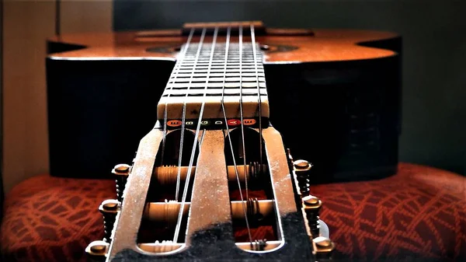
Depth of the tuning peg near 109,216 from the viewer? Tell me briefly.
The camera sees the tuning peg near 109,216 at a depth of 44.5 centimeters.
